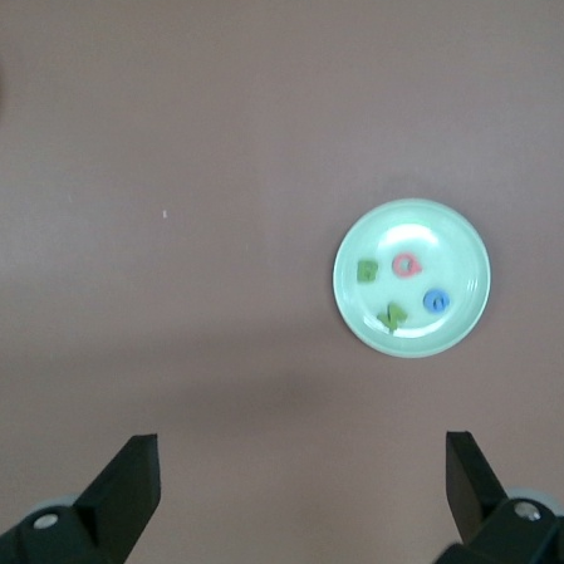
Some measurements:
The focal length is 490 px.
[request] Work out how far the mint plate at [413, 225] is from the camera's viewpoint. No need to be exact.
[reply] Somewhere near 63 centimetres.
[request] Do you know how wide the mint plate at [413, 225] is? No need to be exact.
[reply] Best guess: 20 centimetres.
